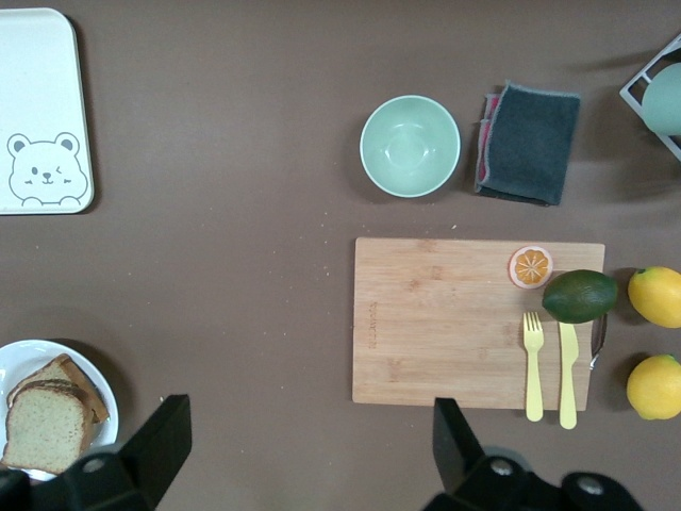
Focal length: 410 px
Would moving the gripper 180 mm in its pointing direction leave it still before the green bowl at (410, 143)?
Yes.
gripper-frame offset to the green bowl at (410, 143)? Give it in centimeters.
right 10.1, up 16.3, forward 38.8
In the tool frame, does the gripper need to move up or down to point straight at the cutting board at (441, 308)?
down
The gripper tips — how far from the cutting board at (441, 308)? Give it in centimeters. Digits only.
42.2
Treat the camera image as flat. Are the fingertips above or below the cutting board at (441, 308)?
Below.
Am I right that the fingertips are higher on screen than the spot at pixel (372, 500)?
Yes.
